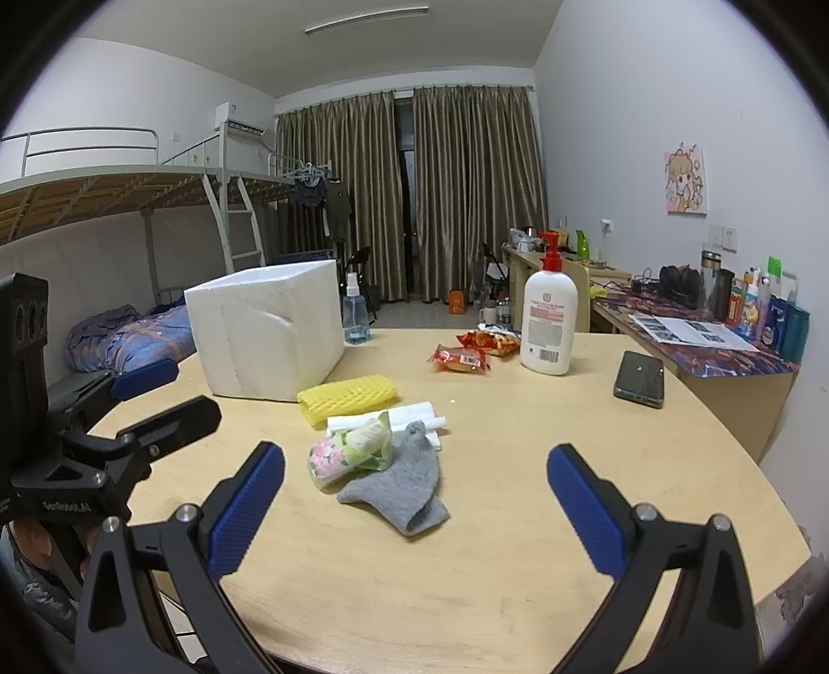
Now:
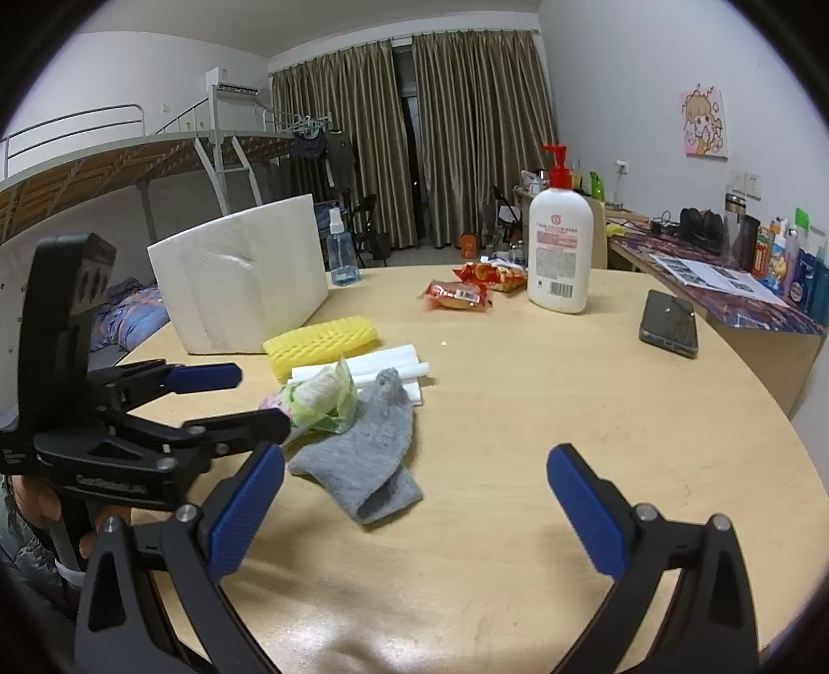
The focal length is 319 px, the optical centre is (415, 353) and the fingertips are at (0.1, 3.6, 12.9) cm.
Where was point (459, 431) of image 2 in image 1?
[472, 469]
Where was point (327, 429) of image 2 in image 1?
[369, 467]
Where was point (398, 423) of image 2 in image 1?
[427, 463]
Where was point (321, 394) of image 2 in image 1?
[370, 440]
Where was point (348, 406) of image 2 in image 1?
[388, 449]
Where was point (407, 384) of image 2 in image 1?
[428, 434]
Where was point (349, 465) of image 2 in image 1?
[393, 494]
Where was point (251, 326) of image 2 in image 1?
[285, 377]
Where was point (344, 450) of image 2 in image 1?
[387, 483]
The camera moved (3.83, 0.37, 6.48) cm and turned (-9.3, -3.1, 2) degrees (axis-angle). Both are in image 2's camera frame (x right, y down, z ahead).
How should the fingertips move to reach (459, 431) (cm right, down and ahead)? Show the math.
Match in image 1: (472, 469)
Lens distortion: too large to triangulate
Depth by eye ≈ 21.5 cm
Right of the camera ≈ 3.1 cm
Down from the camera ≈ 5.4 cm
Offset = (right, down, depth) - fingertips = (3.1, 5.4, 21.5) - (0.1, 3.6, 12.9) = (3.0, 1.8, 8.6) cm
Between the fingers? no
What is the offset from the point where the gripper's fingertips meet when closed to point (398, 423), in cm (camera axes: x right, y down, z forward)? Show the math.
Match in image 1: (427, 463)
Lens distortion: small
With the camera's turn undone = (427, 463) rotated by (9.3, 3.1, -2) degrees = (446, 407)
Shift in x = 446 - 398 = 48 px
Pixels from centre = 446 - 415 = 31 px
Depth = (focal length · move right - pixels from centre · move ahead) / shift = (319 · 3.83 - 31 · 6.48) / 48 = (1221.77 - 200.88) / 48 = 1020.89 / 48 = 21.3 cm
Right of the camera ≈ -1.1 cm
Down from the camera ≈ 4.8 cm
Offset = (right, down, depth) - fingertips = (-1.1, 4.8, 21.3) - (0.1, 3.6, 12.9) = (-1.2, 1.2, 8.4) cm
Between the fingers? no
